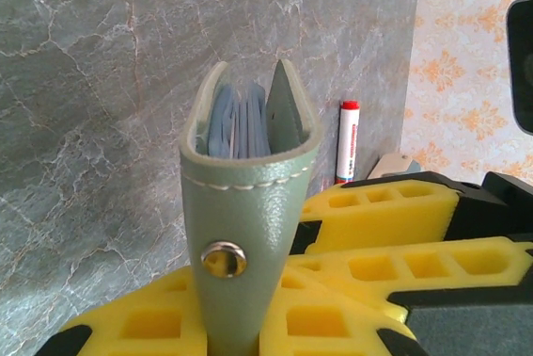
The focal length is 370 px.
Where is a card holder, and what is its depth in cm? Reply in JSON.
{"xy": [242, 202], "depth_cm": 5.1}
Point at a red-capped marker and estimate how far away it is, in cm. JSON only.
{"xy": [350, 107], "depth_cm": 31.4}
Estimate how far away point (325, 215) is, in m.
0.12
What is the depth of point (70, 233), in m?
0.13
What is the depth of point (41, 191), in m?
0.12
